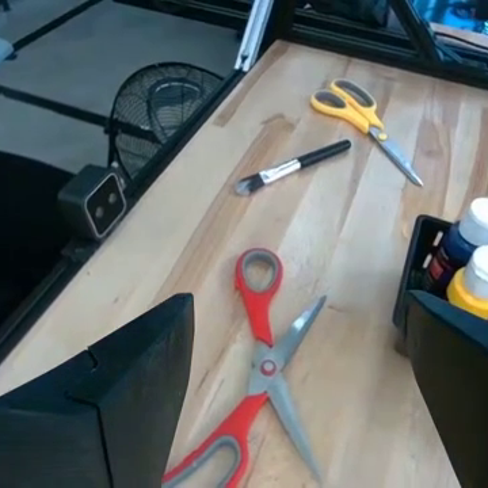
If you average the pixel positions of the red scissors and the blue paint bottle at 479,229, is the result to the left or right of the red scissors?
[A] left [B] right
B
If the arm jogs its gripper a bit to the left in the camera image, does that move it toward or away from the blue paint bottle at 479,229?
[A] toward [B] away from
B
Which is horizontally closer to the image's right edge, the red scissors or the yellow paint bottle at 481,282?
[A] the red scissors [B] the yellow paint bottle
B
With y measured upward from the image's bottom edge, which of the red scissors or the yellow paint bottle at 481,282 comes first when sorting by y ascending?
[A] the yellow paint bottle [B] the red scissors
B
